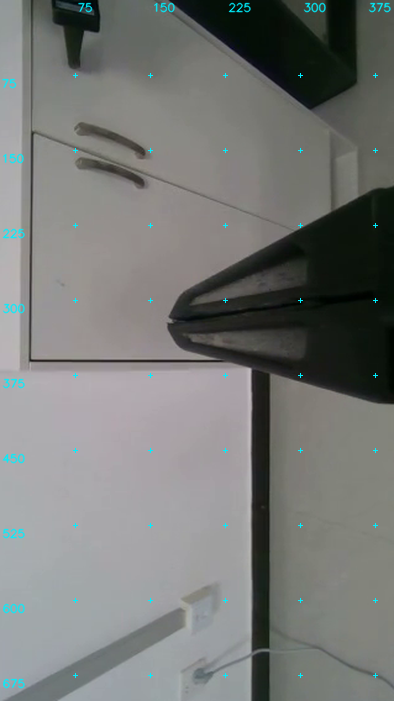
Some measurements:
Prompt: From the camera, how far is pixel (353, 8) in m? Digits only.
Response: 1.125

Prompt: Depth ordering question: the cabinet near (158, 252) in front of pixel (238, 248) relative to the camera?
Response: yes

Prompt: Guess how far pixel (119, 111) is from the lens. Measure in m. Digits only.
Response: 0.583

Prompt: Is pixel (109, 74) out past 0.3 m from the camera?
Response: yes

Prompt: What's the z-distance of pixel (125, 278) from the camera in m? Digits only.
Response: 0.577

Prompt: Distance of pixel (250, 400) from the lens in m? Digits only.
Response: 1.232

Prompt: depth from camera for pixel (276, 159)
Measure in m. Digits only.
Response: 0.836

